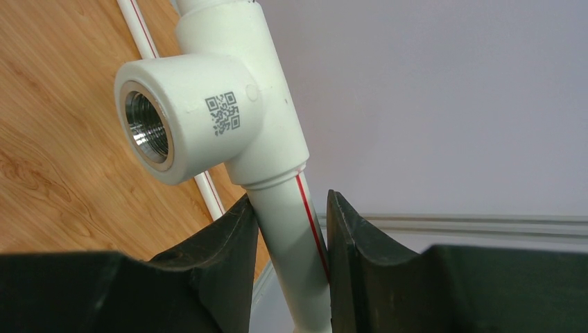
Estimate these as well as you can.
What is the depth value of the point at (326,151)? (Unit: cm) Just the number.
61
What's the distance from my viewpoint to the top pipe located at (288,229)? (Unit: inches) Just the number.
5
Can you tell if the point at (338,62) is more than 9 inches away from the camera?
yes
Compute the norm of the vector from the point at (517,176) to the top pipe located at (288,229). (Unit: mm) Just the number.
491
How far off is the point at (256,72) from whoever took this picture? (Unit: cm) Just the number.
10
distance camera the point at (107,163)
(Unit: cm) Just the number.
42
